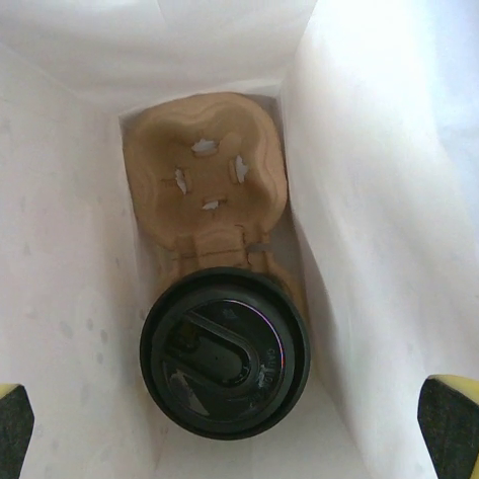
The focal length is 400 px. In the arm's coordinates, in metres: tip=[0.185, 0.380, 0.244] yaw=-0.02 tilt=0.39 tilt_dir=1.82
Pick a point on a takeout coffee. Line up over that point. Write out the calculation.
Takeout coffee: pixel (225, 351)
Going straight down, the gripper lands at: (245, 306)
Offset right in the picture ≈ -0.011 m
Offset up in the picture ≈ -0.021 m
Picture right, in the arm's axes = (cos(yaw), sin(yaw)) = (cos(-0.02), sin(-0.02)) = (1.000, -0.020)
Picture up, in the arm's axes = (-sin(yaw), cos(yaw)) = (0.020, 1.000)
Move = offset right × picture right + offset up × picture up = -0.011 × (1.000, -0.020) + (-0.021) × (0.020, 1.000) = (-0.011, -0.021) m
Goal = tip + move = (0.185, 0.380) + (-0.011, -0.021) = (0.174, 0.359) m
Length of the move = √((-0.011)² + (-0.021)²) = 0.024 m
Lined up already (within 0.02 m)? 0.024 ≥ 0.02, so no
